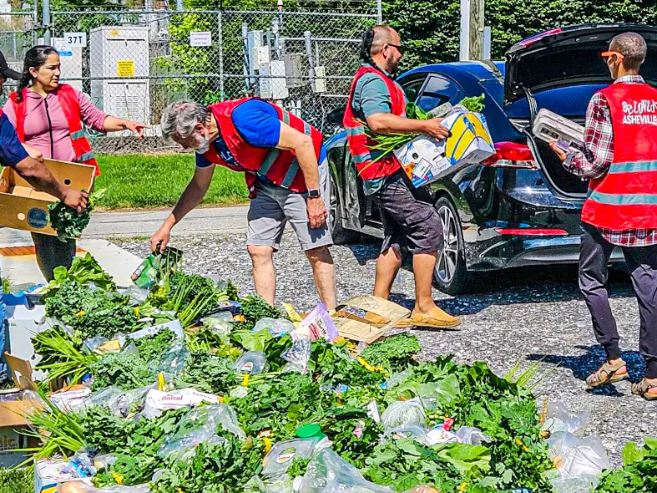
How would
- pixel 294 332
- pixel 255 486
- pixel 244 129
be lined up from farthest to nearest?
pixel 244 129 → pixel 294 332 → pixel 255 486

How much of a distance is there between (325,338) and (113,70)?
1447 centimetres

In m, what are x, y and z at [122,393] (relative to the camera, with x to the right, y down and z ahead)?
(-0.82, 0.58, 3.96)

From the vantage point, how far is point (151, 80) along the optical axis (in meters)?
18.2

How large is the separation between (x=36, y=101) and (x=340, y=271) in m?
2.80

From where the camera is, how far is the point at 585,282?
5365 millimetres

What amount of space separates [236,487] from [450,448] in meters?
0.78

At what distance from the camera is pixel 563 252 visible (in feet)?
21.6

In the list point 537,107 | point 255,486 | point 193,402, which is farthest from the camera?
point 537,107

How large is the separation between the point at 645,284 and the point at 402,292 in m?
2.54

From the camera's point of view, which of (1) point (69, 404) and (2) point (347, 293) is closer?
(1) point (69, 404)

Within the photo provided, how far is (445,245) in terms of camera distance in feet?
23.8

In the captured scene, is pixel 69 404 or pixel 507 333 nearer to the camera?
pixel 69 404

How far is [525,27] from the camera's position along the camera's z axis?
2300cm

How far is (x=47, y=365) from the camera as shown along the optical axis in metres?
4.47

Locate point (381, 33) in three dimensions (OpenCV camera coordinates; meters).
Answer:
(0.34, -1.34, 6.20)

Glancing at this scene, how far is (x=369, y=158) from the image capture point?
6.40 m

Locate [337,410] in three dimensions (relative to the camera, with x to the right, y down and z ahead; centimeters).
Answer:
(3, 60, 361)

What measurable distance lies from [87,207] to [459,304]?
268 cm

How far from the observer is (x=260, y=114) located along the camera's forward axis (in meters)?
5.70

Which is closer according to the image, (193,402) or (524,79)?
(193,402)

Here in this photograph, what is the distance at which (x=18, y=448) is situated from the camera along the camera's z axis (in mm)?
4389

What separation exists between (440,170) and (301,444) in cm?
316
